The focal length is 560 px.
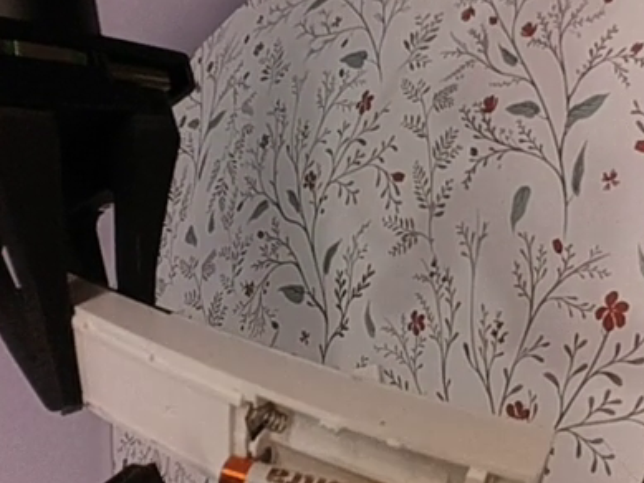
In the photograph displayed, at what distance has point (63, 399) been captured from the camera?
141 millimetres

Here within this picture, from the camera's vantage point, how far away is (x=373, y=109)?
414 millimetres

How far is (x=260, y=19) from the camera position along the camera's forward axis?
0.596 m

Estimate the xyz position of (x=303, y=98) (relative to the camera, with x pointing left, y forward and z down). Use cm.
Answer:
(1.7, 48.7, -12.5)

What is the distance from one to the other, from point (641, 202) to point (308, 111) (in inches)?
11.78

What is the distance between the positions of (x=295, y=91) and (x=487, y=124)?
0.220 metres

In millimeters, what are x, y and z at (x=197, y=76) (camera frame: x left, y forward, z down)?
(158, 675, -202)

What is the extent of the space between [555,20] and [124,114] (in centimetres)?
27.3

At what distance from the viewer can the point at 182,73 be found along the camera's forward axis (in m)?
0.186

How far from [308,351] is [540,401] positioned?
7.17 inches

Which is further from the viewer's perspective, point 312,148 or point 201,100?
point 201,100

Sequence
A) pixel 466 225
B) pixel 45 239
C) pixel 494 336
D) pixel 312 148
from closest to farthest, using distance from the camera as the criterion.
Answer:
pixel 45 239 < pixel 494 336 < pixel 466 225 < pixel 312 148

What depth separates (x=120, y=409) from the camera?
13.4 centimetres

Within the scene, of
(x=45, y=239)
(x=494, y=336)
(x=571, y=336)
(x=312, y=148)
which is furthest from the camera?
(x=312, y=148)

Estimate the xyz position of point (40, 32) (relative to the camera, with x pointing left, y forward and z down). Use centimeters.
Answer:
(7.9, 13.7, -5.6)

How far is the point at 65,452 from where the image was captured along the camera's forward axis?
608mm

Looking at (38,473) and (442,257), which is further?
(38,473)

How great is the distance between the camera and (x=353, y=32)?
45.9cm

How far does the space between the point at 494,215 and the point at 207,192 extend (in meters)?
0.338

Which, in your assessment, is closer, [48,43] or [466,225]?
[48,43]

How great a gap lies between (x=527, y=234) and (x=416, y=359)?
0.329 ft

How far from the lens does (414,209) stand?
361 millimetres

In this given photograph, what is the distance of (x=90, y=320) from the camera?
13.8 centimetres
